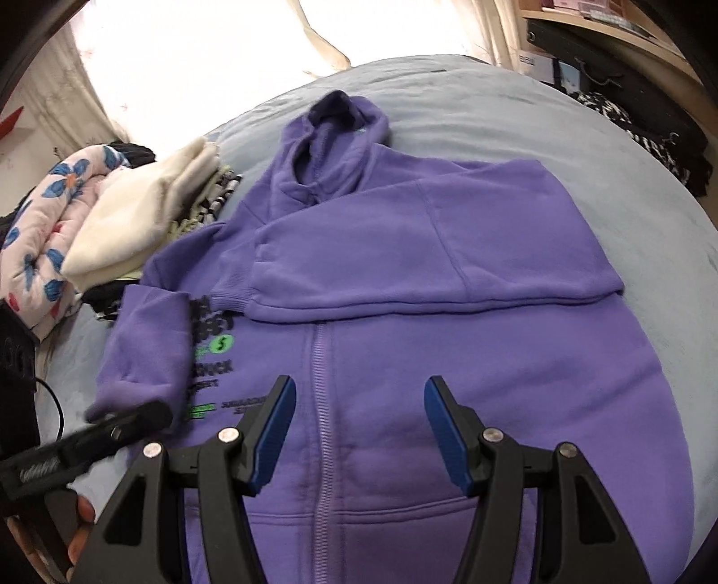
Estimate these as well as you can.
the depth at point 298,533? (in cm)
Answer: 12.4 centimeters
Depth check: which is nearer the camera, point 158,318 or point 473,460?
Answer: point 473,460
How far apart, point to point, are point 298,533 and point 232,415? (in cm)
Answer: 10.2 centimeters
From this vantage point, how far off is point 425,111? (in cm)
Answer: 38.6 centimeters
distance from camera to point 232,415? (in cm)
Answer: 18.4 centimeters
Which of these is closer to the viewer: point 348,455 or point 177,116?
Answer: point 348,455
